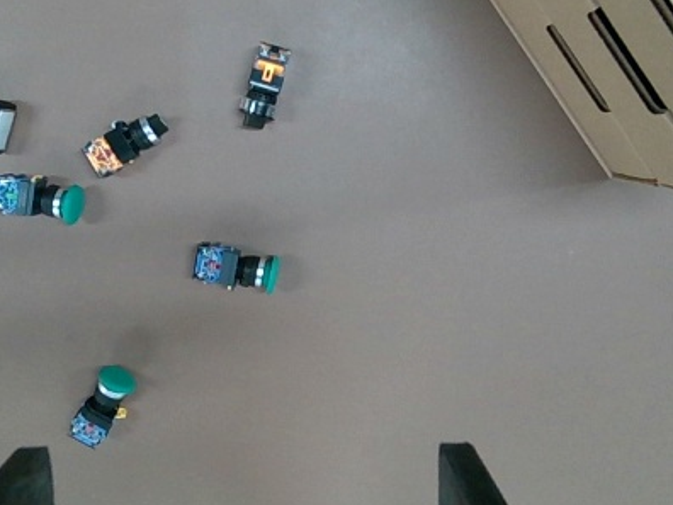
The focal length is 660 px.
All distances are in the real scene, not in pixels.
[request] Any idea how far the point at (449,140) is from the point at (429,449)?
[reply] They're about 318mm apart.
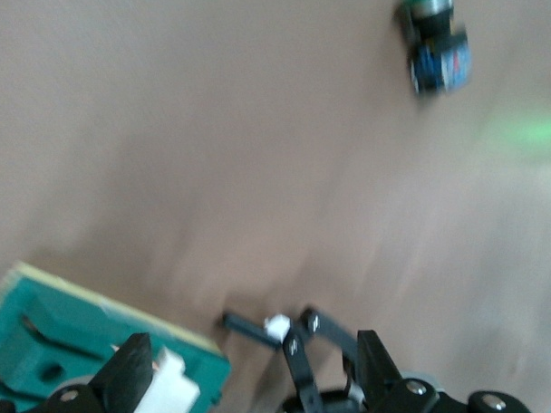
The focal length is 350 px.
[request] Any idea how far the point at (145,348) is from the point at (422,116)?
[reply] They're about 269mm apart.
